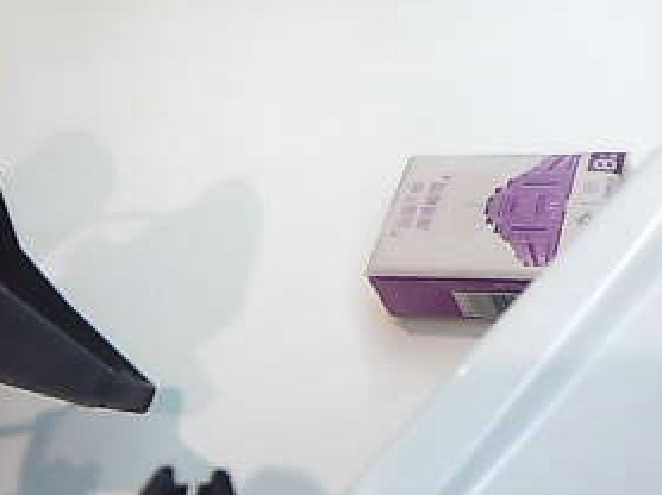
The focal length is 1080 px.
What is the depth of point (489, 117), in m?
0.421
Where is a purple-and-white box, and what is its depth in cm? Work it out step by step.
Location: (477, 227)
Edges: (494, 155), (499, 312)
Size in pixels = √((499 - 494)² + (312 - 155)²) = 157 px
True size ≈ 5.3 cm
Depth = focal length × true size / size in pixels = 1080 × 5.3 / 157 = 36.5 cm
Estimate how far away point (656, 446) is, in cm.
28.8
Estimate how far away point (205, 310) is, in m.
0.396
